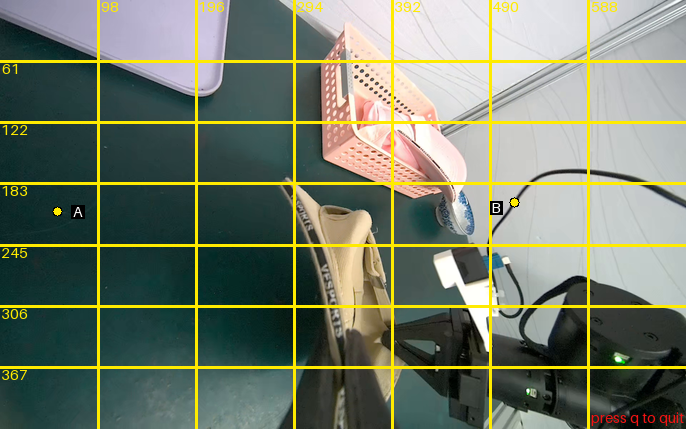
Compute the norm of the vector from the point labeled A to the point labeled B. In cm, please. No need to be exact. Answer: 86 centimeters
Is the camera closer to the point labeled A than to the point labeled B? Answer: Yes
